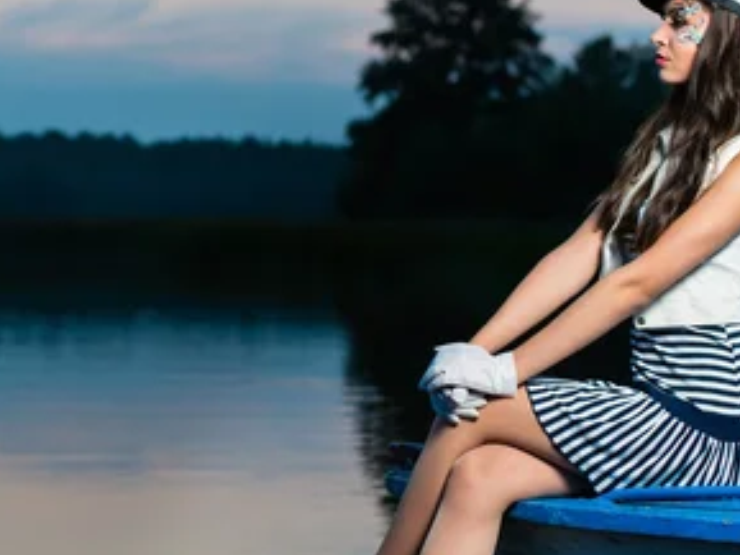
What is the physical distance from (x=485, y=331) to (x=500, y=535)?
1.34 ft

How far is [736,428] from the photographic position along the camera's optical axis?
526cm

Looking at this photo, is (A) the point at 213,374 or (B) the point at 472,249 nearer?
(A) the point at 213,374

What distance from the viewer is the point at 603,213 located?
552cm

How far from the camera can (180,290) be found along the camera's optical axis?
126 ft

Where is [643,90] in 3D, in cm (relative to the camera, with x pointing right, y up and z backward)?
(662, 452, -6456)

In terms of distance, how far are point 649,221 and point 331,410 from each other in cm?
927

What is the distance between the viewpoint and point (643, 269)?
521cm

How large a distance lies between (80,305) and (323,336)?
29.2 feet

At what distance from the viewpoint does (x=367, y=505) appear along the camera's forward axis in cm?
1002

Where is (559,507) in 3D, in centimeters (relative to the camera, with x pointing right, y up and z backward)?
(36, -44, -505)

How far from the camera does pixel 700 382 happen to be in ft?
17.2

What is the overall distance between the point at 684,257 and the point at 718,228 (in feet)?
0.30

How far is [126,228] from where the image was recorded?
59056 mm

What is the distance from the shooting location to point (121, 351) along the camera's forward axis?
68.2ft

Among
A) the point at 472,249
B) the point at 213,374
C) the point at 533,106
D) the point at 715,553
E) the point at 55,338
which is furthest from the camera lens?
the point at 533,106

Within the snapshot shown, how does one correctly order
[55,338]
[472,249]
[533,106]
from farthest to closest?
[533,106] → [472,249] → [55,338]

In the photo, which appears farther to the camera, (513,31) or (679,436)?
(513,31)

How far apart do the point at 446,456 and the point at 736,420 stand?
0.59 metres

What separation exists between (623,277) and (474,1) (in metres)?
72.3

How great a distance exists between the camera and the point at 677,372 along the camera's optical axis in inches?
207

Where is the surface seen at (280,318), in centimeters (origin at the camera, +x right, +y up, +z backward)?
(-92, -42, -2709)

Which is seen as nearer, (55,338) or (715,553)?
(715,553)
